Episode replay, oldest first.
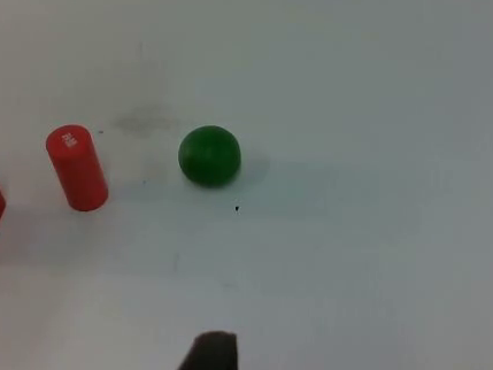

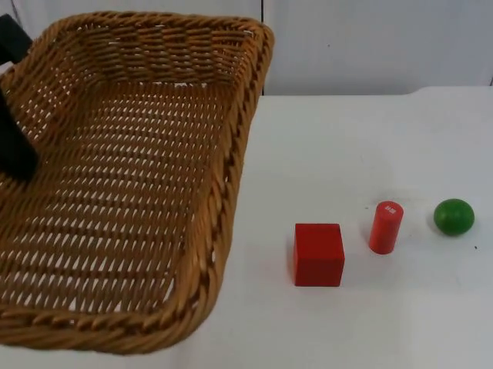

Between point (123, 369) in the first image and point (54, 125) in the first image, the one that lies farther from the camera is point (54, 125) in the first image.
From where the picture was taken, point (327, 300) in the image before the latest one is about 44 cm away.
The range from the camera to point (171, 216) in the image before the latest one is 49 cm.
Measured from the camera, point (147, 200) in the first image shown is 51 cm away.
